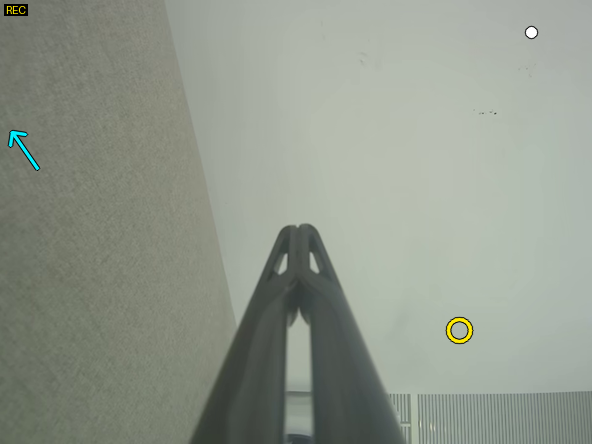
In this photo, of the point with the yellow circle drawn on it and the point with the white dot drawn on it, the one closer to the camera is the point with the white dot drawn on it.
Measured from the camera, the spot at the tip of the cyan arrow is 5.5 inches away.
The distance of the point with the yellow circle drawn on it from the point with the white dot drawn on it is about 31.3 inches.
